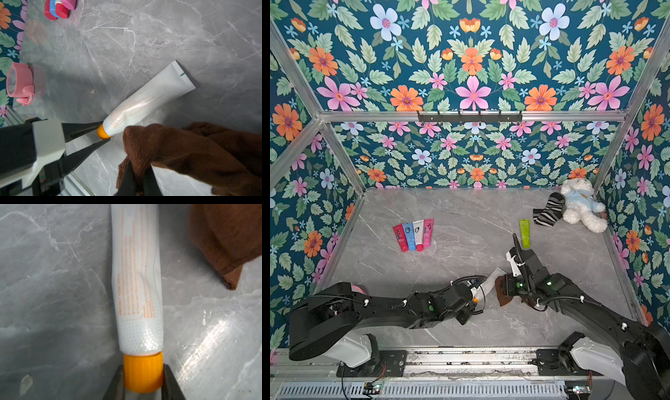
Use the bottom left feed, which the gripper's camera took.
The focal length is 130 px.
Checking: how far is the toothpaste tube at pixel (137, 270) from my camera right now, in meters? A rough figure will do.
0.10

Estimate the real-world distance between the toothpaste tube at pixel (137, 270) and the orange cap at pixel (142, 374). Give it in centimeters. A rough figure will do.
7

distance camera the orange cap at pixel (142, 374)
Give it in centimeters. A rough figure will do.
8

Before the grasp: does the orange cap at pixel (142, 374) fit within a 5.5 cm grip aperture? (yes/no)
yes

